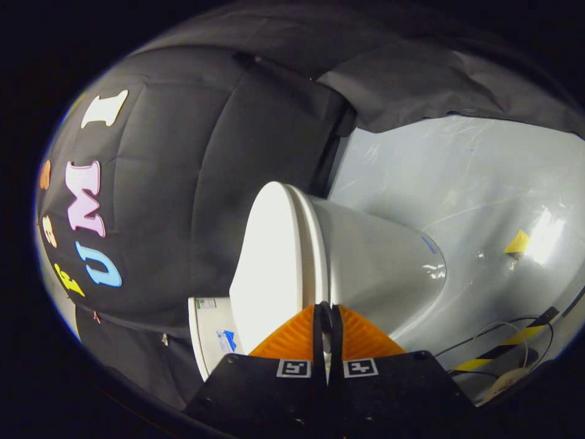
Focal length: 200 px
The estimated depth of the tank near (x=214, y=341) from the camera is 0.408m.
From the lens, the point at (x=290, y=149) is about 0.723m away.
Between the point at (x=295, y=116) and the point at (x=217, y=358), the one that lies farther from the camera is the point at (x=295, y=116).
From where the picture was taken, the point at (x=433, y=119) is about 0.367m away.
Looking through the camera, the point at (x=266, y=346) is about 0.083m away.
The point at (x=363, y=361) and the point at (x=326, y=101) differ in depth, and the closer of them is the point at (x=363, y=361).
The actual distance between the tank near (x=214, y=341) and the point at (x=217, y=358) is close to 0.061m.
